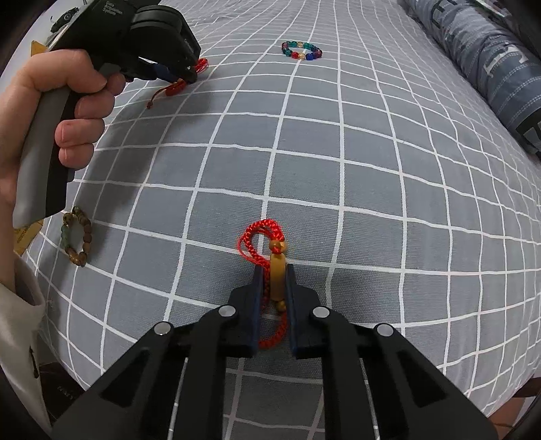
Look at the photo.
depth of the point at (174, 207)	129 mm
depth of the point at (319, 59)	206 mm
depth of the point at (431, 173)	140 mm
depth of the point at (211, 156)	143 mm
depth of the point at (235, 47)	227 mm
